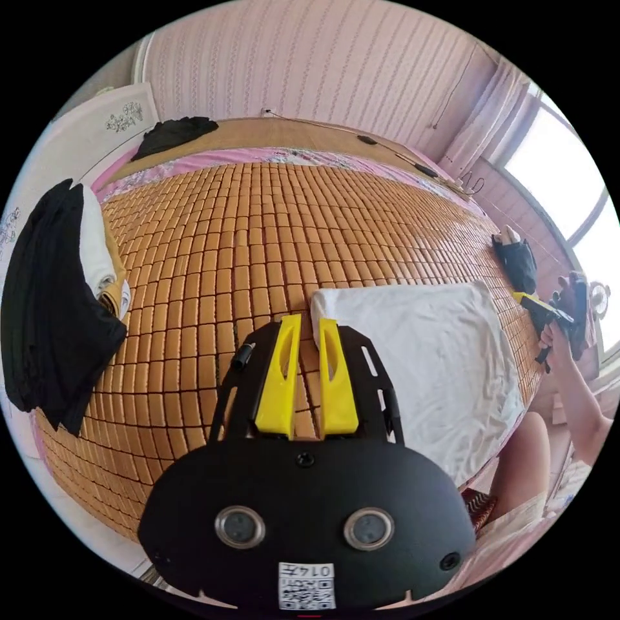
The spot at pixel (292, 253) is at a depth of 28 cm.
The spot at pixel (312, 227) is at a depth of 32 cm.
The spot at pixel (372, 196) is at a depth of 43 cm.
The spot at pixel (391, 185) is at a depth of 50 cm.
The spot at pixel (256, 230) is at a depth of 29 cm.
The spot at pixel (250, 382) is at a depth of 7 cm.
